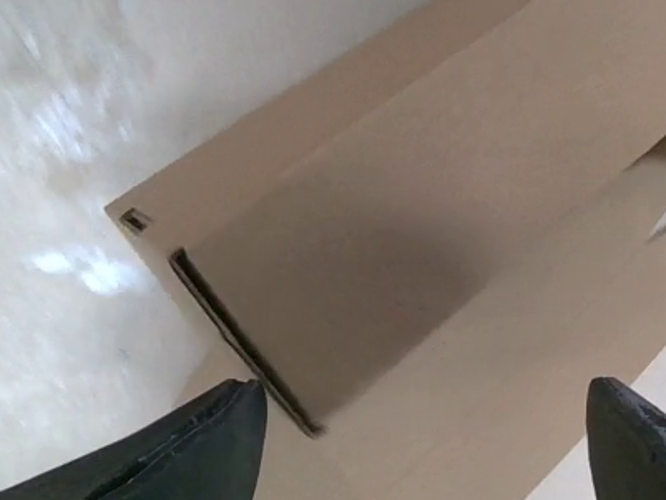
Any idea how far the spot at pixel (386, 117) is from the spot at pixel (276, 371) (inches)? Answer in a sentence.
The segment joining the spot at pixel (386, 117) and the spot at pixel (276, 371) has a length of 2.2 in.

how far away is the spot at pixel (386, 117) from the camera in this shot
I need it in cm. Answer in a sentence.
From the lens, the spot at pixel (386, 117) is about 14.3 cm away.

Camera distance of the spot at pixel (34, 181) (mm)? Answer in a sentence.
The spot at pixel (34, 181) appears at a camera distance of 258 mm.

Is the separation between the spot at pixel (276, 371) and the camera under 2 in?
no

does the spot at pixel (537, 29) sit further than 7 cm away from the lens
yes

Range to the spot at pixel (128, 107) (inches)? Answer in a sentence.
The depth of the spot at pixel (128, 107) is 10.1 in.

